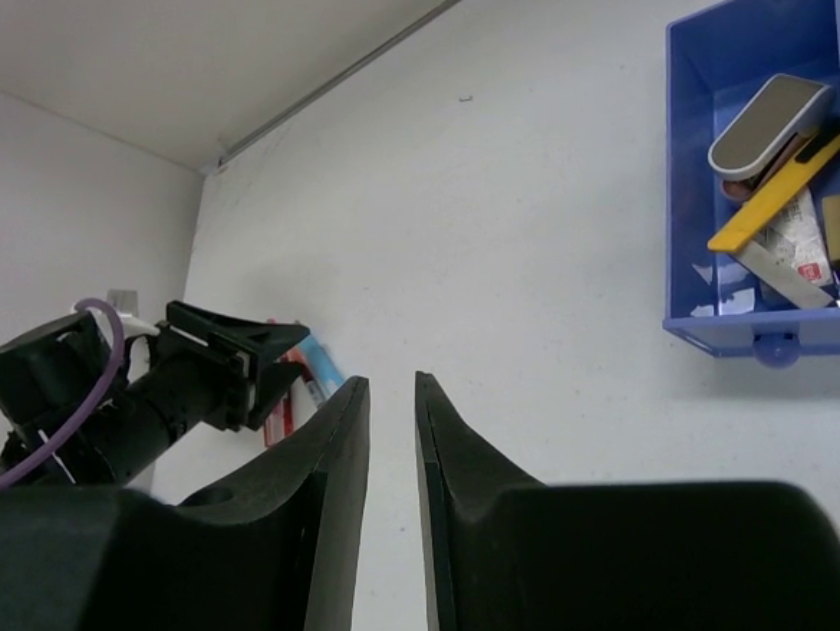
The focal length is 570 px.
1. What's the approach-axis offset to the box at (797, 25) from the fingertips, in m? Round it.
0.21 m.
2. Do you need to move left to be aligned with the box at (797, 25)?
Nope
